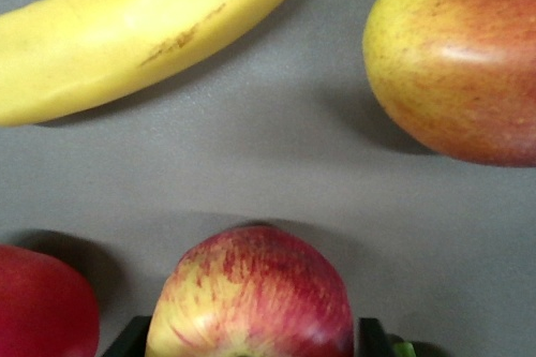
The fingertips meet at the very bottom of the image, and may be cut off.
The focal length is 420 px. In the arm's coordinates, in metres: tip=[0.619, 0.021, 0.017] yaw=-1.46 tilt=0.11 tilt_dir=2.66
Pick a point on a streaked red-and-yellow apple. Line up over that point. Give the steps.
Streaked red-and-yellow apple: pixel (250, 335)
Where the gripper would land: (256, 347)
Error right in the picture ≈ 0.004 m
Error up in the picture ≈ 0.029 m
Picture right, in the arm's axes = (cos(yaw), sin(yaw)) = (cos(-1.46), sin(-1.46)) = (0.111, -0.994)
Picture up, in the arm's axes = (-sin(yaw), cos(yaw)) = (0.994, 0.111)
Move = error right × picture right + error up × picture up = 0.004 × (0.111, -0.994) + 0.029 × (0.994, 0.111) = (0.029, -0.001) m
Goal = tip + move = (0.619, 0.021) + (0.029, -0.001) = (0.648, 0.020) m
Length of the move = √(0.029² + (-0.001)²) = 0.029 m
Already lined up (within 0.02 m)? 0.029 ≥ 0.02, so no
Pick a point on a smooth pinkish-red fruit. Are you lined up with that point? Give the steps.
Smooth pinkish-red fruit: pixel (1, 320)
Where the gripper would land: (256, 347)
Error right in the picture ≈ -0.078 m
Error up in the picture ≈ 0.027 m
Picture right, in the arm's axes = (cos(yaw), sin(yaw)) = (cos(-1.46), sin(-1.46)) = (0.111, -0.994)
Picture up, in the arm's axes = (-sin(yaw), cos(yaw)) = (0.994, 0.111)
Move = error right × picture right + error up × picture up = -0.078 × (0.111, -0.994) + 0.027 × (0.994, 0.111) = (0.018, 0.081) m
Goal = tip + move = (0.619, 0.021) + (0.018, 0.081) = (0.637, 0.102) m
Length of the move = √(0.018² + 0.081²) = 0.083 m
Lined up (within 0.02 m)? 0.083 ≥ 0.02, so no
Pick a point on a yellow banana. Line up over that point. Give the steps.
Yellow banana: pixel (138, 19)
Where the gripper would land: (256, 347)
Error right in the picture ≈ -0.030 m
Error up in the picture ≈ 0.120 m
Picture right, in the arm's axes = (cos(yaw), sin(yaw)) = (cos(-1.46), sin(-1.46)) = (0.111, -0.994)
Picture up, in the arm's axes = (-sin(yaw), cos(yaw)) = (0.994, 0.111)
Move = error right × picture right + error up × picture up = -0.030 × (0.111, -0.994) + 0.120 × (0.994, 0.111) = (0.116, 0.043) m
Goal = tip + move = (0.619, 0.021) + (0.116, 0.043) = (0.735, 0.064) m
Length of the move = √(0.116² + 0.043²) = 0.124 m
Already lined up (within 0.02 m)? 0.124 ≥ 0.02, so no
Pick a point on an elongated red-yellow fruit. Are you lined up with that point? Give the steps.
Elongated red-yellow fruit: pixel (505, 58)
Where the gripper would land: (256, 347)
Error right in the picture ≈ 0.073 m
Error up in the picture ≈ 0.104 m
Picture right, in the arm's axes = (cos(yaw), sin(yaw)) = (cos(-1.46), sin(-1.46)) = (0.111, -0.994)
Picture up, in the arm's axes = (-sin(yaw), cos(yaw)) = (0.994, 0.111)
Move = error right × picture right + error up × picture up = 0.073 × (0.111, -0.994) + 0.104 × (0.994, 0.111) = (0.111, -0.061) m
Goal = tip + move = (0.619, 0.021) + (0.111, -0.061) = (0.730, -0.040) m
Length of the move = √(0.111² + (-0.061)²) = 0.127 m
Lined up (within 0.02 m)? 0.127 ≥ 0.02, so no
